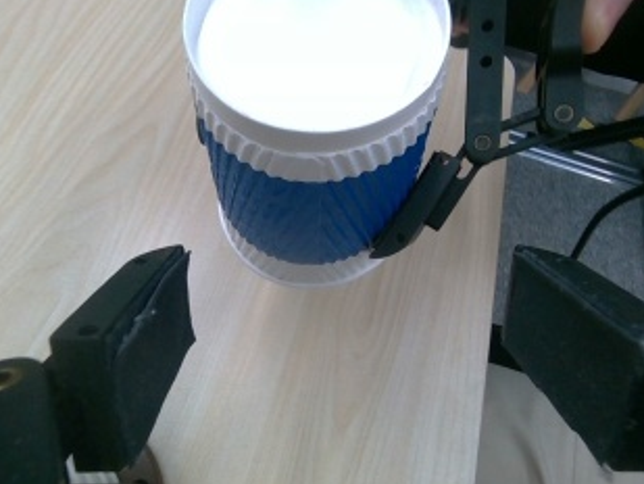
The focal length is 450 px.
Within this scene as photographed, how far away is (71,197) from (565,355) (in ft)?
0.876

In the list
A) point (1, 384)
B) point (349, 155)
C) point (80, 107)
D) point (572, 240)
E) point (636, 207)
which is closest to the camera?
point (1, 384)

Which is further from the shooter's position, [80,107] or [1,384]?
[80,107]

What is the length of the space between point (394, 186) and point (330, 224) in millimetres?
20

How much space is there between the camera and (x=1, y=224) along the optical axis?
245mm

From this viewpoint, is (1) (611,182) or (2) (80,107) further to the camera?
(1) (611,182)

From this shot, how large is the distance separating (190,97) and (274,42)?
23.0 centimetres

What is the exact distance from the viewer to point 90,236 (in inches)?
9.89

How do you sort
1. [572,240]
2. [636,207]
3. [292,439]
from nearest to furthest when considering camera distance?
1. [292,439]
2. [572,240]
3. [636,207]

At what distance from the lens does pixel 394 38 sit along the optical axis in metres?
0.105

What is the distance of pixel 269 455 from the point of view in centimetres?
21.5

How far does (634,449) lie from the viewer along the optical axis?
0.067m

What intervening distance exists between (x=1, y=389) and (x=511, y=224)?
117.6 centimetres

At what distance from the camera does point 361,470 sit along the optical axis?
21.9 cm

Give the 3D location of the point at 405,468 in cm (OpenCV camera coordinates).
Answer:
(4.1, 11.1, 22.3)

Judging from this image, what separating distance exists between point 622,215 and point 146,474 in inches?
52.44

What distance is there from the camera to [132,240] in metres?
0.255

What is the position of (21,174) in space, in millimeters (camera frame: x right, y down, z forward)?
(-180, -41, 262)

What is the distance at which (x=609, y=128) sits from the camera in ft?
3.838

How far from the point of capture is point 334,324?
252 millimetres

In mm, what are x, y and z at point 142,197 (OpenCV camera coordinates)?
(-108, -27, 269)

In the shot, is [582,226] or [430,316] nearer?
[430,316]
